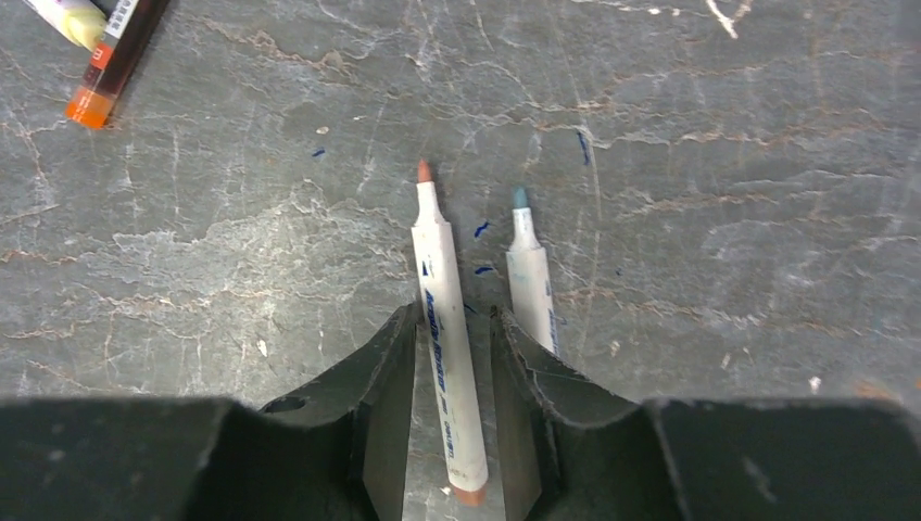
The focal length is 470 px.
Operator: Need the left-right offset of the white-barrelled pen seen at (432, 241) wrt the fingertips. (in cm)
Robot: 0.6 left
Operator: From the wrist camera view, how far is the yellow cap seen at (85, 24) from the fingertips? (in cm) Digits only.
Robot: 14.2
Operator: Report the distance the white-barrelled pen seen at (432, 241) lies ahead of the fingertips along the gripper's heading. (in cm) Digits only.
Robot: 1.8
